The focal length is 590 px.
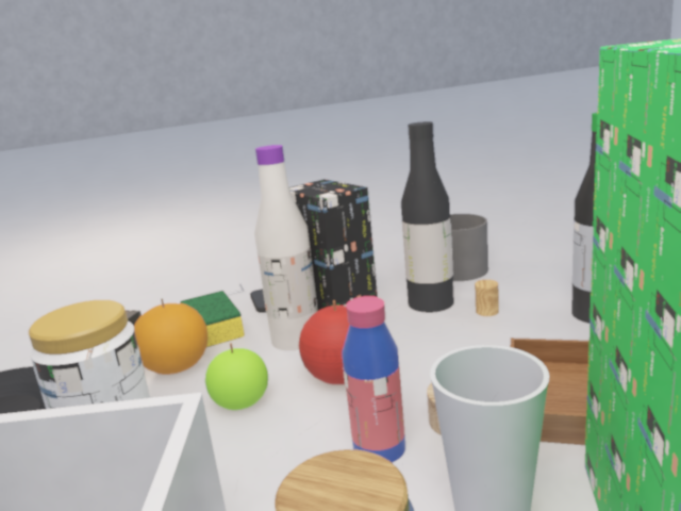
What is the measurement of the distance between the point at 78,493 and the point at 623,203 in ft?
1.265

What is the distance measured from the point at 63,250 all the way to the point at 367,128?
1.598 metres

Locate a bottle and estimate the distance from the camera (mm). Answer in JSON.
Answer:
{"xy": [426, 227], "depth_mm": 706}

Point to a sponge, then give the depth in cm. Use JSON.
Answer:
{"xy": [218, 316], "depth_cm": 71.6}

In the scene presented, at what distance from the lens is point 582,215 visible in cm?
64.1

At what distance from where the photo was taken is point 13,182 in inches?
83.69

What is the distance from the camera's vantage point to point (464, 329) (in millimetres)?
691

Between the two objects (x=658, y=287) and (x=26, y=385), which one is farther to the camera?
(x=26, y=385)

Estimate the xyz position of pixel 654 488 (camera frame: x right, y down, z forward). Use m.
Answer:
(0.150, 0.111, 0.283)

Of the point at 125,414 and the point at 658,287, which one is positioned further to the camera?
the point at 125,414

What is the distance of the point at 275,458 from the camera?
0.504m

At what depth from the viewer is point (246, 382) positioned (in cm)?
55.4

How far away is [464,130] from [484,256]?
4.778 ft

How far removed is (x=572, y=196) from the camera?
1.184 metres

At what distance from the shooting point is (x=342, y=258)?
2.236 feet

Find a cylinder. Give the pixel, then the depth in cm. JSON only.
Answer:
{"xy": [486, 297], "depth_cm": 70.8}

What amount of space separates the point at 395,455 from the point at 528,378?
138 millimetres

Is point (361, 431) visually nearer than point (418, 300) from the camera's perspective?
Yes

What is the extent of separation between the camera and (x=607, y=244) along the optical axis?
14.07 inches

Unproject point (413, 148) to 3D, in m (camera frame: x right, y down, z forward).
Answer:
(0.086, -0.126, 0.696)
